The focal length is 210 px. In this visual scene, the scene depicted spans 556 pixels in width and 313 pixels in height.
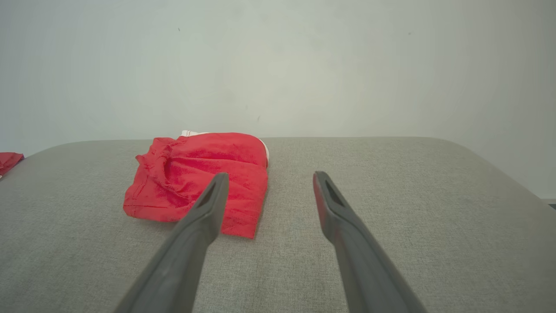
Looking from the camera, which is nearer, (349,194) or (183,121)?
(349,194)

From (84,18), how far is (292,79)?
62.7 cm

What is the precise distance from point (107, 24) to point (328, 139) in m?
0.702

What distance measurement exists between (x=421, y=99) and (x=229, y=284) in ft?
2.105

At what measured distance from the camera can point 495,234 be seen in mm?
227

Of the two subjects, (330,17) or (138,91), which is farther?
(138,91)

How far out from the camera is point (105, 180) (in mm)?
354

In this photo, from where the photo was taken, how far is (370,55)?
21.01 inches

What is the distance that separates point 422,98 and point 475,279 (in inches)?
20.53

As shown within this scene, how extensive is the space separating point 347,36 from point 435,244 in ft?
1.681

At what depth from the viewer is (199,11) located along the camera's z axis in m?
0.538

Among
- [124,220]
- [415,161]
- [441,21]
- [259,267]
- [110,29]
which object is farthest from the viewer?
[110,29]

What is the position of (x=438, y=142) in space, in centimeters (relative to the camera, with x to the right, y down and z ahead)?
(36.0, -6.8, 46.7)

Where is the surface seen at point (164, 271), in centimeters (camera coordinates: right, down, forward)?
(-3.3, 2.9, 6.2)

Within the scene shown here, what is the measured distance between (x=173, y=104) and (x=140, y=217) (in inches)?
21.12

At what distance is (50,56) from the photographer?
64.5 cm

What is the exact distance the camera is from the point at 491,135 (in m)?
0.576

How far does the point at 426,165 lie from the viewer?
357 millimetres

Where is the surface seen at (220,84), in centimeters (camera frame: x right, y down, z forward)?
(-16.6, -25.9, 61.8)

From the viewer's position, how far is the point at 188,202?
0.243 meters

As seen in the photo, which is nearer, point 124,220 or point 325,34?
point 124,220

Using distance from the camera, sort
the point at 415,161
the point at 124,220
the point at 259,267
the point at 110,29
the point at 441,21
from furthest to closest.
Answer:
the point at 110,29
the point at 441,21
the point at 415,161
the point at 124,220
the point at 259,267

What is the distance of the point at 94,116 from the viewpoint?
729 mm
